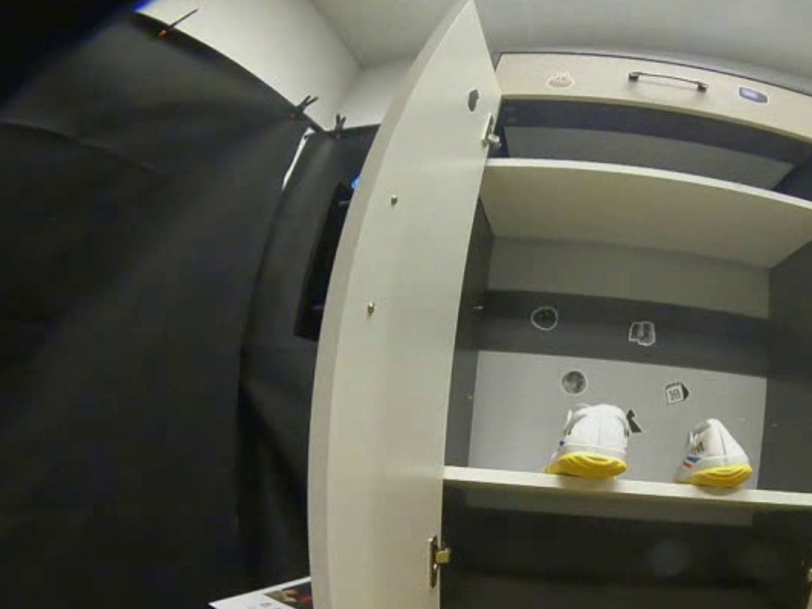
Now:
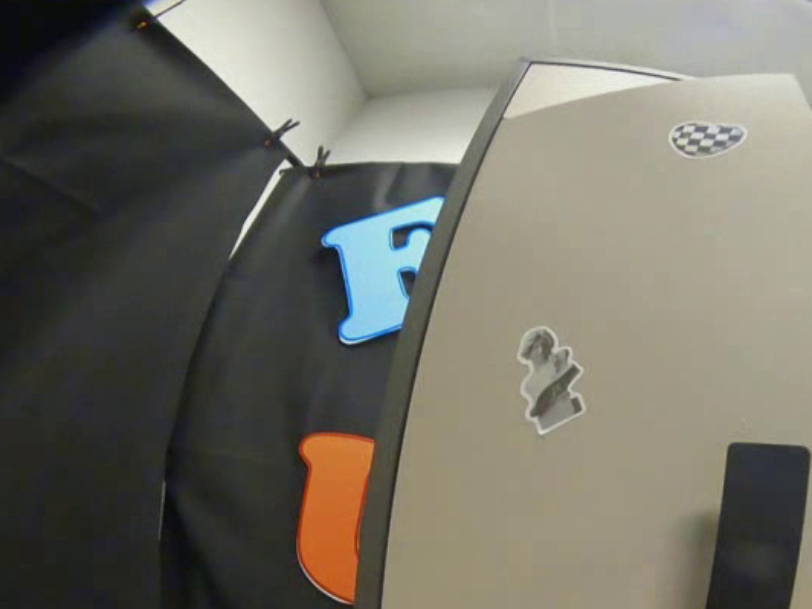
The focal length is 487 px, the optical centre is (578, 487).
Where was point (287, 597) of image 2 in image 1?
hidden
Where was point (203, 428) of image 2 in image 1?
[269, 330]
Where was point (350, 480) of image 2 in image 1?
hidden
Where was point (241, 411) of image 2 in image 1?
[300, 315]
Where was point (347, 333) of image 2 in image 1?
hidden
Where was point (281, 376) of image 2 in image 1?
hidden
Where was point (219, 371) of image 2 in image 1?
[278, 288]
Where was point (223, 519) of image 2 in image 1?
[289, 397]
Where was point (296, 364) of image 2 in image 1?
hidden
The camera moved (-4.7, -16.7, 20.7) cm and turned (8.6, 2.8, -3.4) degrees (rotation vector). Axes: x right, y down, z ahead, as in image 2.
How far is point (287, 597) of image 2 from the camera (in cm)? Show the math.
Same point in image 1: hidden, so can't triangulate
Depth ≈ 64.6 cm
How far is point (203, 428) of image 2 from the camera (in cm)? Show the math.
Same point in image 1: (269, 330)
Lens distortion: too large to triangulate
Depth ≈ 59.7 cm
